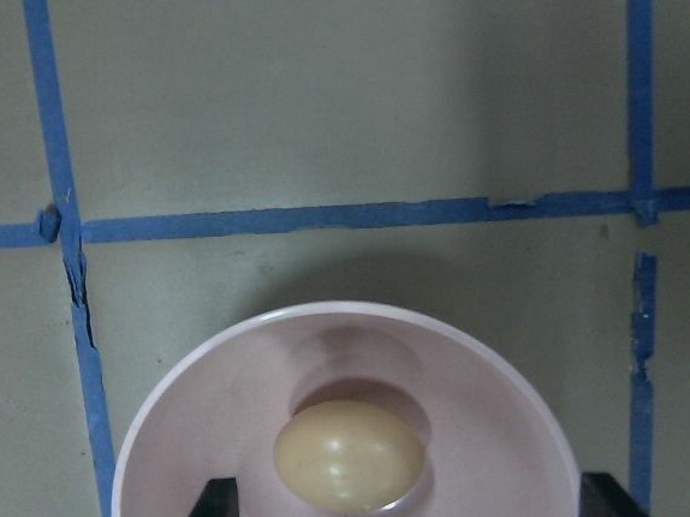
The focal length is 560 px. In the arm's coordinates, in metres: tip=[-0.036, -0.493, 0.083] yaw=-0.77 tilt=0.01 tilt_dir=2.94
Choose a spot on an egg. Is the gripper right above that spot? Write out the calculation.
Egg: pixel (348, 457)
Where the gripper would land: (396, 428)
Gap right in the image ≈ -0.018 m
Gap up in the image ≈ -0.009 m
Image right, in the arm's axes = (cos(yaw), sin(yaw)) = (cos(-0.77), sin(-0.77)) = (0.718, -0.696)
Image up, in the arm's axes = (-sin(yaw), cos(yaw)) = (0.696, 0.718)
Move = gap right × image right + gap up × image up = -0.018 × (0.718, -0.696) + (-0.009) × (0.696, 0.718) = (-0.019, 0.006) m
Target = tip + move = (-0.036, -0.493) + (-0.019, 0.006) = (-0.055, -0.487) m
Distance to move = √((-0.019)² + 0.006²) = 0.01992 m
Lined up (within 0.02 m)? 0.01992 < 0.02, so yes
